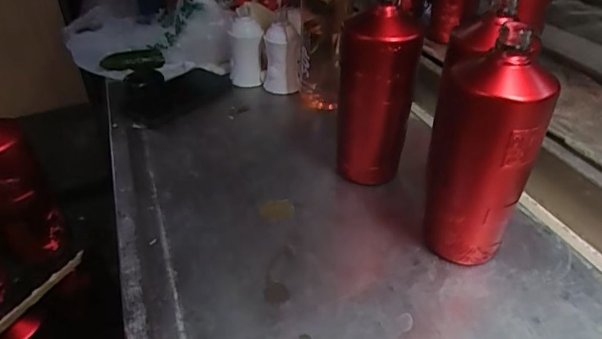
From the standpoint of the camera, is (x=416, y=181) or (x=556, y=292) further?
(x=416, y=181)

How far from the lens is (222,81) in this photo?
882mm

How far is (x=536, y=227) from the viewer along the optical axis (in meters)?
0.49

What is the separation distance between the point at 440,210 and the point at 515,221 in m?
0.12

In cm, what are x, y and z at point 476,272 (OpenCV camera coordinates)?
(17.0, 10.0, 43.4)

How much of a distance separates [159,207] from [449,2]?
65.6 cm

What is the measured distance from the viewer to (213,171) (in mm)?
586

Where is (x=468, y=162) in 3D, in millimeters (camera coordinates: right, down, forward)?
(148, -6, 394)

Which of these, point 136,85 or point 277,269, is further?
point 136,85

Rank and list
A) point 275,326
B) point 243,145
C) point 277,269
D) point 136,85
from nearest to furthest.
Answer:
point 275,326 → point 277,269 → point 243,145 → point 136,85

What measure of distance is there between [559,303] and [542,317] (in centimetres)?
2.7

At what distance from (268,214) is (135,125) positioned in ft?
0.90

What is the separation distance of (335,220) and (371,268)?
8.3 cm

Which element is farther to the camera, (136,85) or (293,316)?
(136,85)

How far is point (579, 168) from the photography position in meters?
0.50

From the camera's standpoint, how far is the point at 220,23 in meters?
0.93

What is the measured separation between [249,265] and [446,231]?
0.633ft

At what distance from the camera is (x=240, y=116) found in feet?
2.34

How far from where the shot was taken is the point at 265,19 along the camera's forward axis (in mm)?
819

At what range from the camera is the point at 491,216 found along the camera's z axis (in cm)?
40.5

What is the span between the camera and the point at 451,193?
1.373 feet

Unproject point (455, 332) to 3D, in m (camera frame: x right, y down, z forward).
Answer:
(0.130, 0.137, 0.379)

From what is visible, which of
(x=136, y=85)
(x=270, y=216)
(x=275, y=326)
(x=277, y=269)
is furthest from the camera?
(x=136, y=85)
